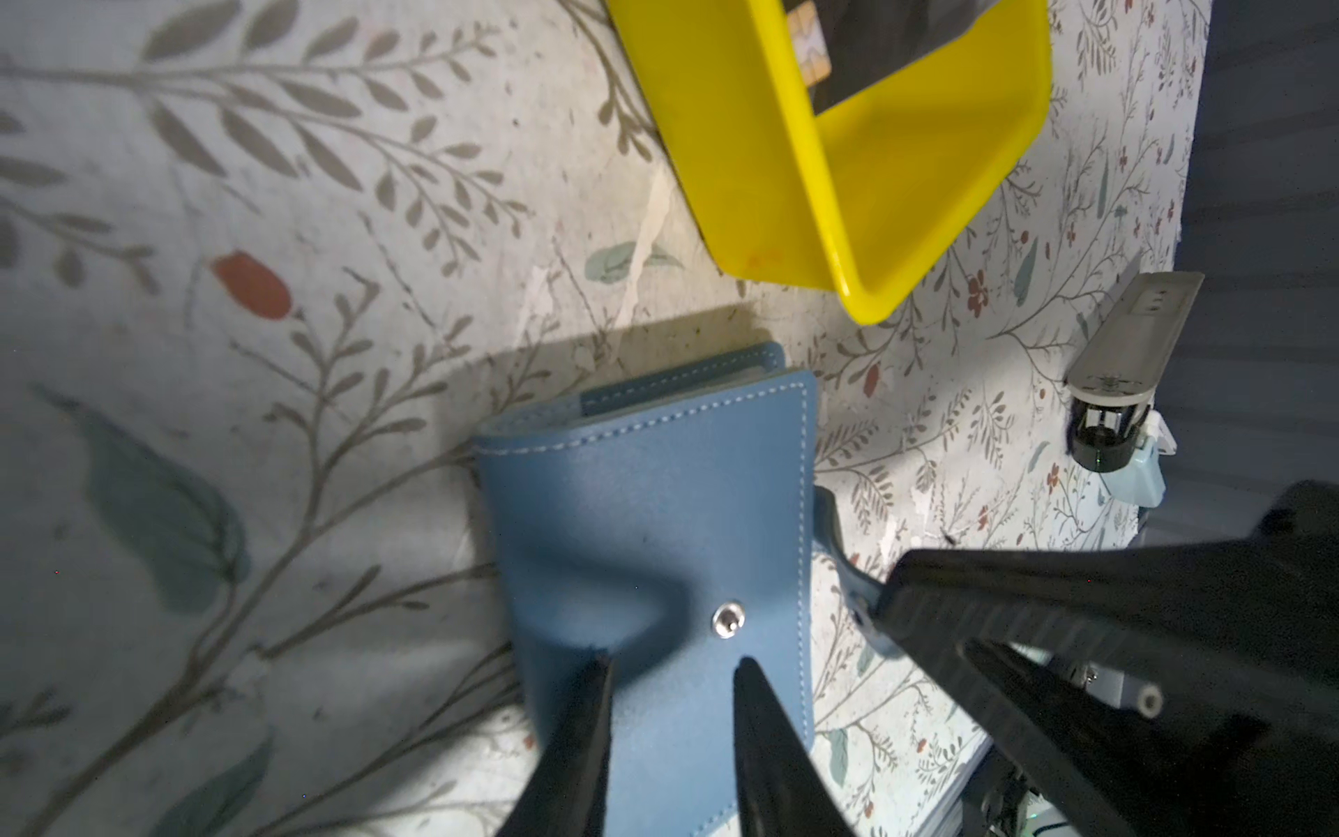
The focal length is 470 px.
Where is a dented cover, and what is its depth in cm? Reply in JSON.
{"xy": [653, 508], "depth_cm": 8.7}
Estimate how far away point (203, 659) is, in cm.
6.9
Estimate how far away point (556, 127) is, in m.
0.087
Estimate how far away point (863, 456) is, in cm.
16.3
